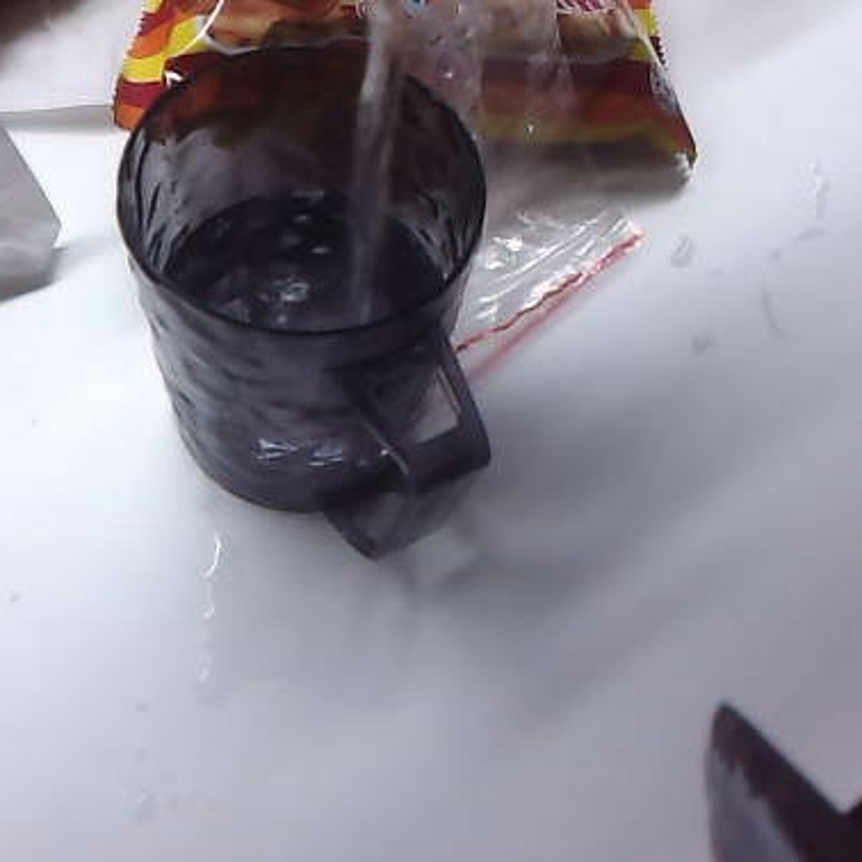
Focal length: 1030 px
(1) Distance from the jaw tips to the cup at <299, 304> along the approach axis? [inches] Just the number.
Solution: 7.0
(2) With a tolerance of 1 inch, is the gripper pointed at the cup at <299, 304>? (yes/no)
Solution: No
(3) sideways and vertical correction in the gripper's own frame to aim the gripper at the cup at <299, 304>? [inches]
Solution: left by 0.7 and down by 1.9
